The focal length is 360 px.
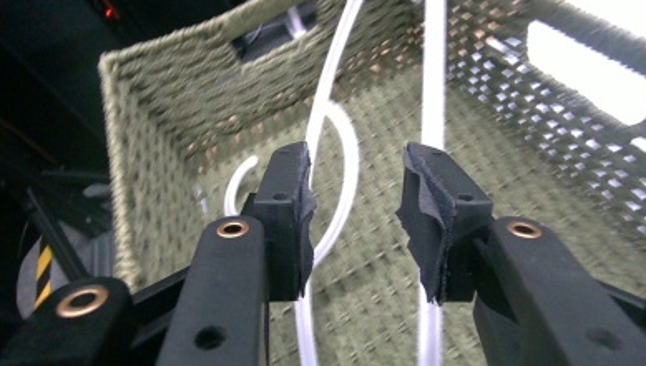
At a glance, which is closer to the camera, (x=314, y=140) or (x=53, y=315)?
(x=53, y=315)

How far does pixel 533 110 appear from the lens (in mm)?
245

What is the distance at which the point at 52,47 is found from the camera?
3.613ft

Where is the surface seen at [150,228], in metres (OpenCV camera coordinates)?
(-0.100, 0.027, 0.210)

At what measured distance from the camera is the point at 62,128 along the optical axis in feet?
4.031

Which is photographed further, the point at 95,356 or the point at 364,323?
the point at 364,323

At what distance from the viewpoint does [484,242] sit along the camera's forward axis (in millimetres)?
82

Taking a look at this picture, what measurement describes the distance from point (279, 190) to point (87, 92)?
1.400 metres

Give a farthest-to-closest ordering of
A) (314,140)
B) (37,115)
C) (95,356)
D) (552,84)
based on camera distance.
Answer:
(37,115), (314,140), (552,84), (95,356)

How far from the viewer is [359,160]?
0.992ft

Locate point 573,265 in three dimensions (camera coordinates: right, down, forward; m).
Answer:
(0.046, 0.015, 0.065)

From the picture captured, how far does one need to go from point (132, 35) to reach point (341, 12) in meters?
1.384

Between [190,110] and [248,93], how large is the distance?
54mm

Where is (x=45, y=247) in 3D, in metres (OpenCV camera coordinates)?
(-0.913, 0.211, 1.192)

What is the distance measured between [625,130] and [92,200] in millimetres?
1482

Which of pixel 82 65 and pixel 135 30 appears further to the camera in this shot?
pixel 135 30

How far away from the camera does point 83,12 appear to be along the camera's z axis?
1.088 metres

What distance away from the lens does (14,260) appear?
1.132 m

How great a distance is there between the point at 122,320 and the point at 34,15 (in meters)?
1.352

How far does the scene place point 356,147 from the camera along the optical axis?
1.022 feet

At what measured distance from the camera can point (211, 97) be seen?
324mm

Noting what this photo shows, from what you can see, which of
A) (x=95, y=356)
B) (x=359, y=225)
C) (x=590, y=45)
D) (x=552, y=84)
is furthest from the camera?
(x=359, y=225)

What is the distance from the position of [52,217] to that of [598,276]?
139.2 centimetres
